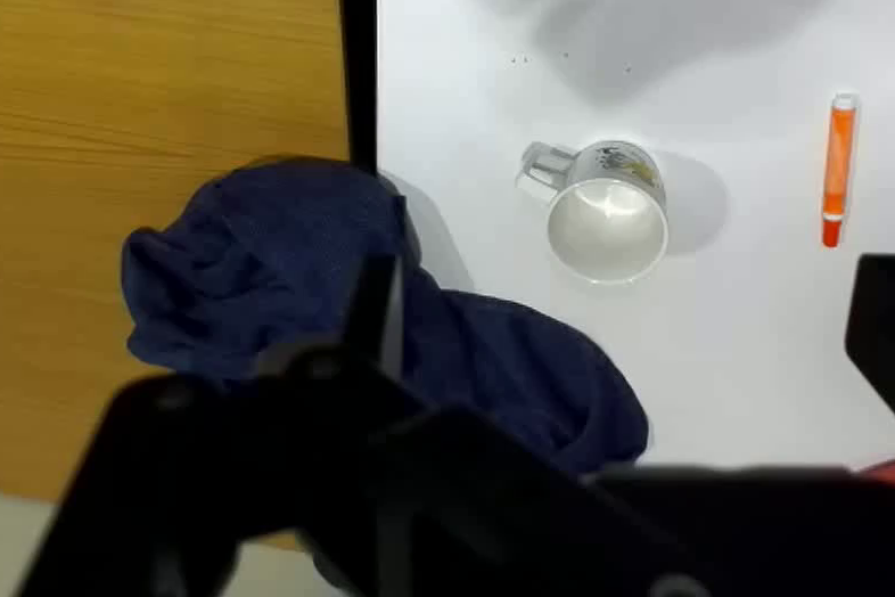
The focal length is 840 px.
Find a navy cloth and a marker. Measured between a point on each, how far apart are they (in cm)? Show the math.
Navy cloth: pixel (264, 255), depth ≈ 69.9 cm
Marker: pixel (839, 166), depth ≈ 65.3 cm
Difference across the image ≈ 46.6 cm
Depth difference = 69.9 − 65.3 = 4.6 cm
Straight-line distance = √(difference across the image² + depth difference²) = √(46.6² + 4.6²) = 46.8 cm
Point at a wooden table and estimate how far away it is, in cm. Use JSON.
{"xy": [14, 62], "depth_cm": 79.8}
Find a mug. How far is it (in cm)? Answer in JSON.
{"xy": [610, 221], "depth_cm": 71.1}
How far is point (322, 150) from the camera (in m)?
0.77
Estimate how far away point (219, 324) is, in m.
0.78
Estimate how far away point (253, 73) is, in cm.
74.5
